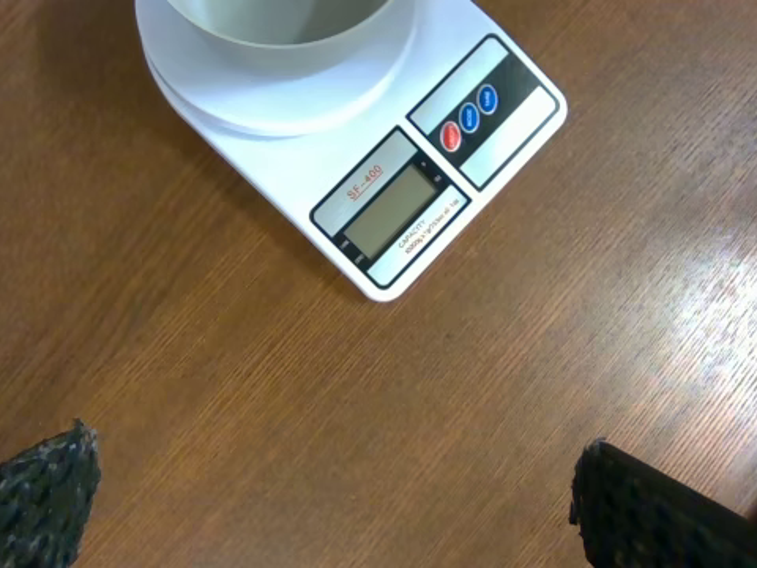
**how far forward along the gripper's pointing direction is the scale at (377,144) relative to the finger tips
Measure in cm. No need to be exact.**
20 centimetres.

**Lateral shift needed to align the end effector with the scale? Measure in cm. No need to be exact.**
2 centimetres right.

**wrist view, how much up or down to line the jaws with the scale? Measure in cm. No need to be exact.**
2 centimetres up.

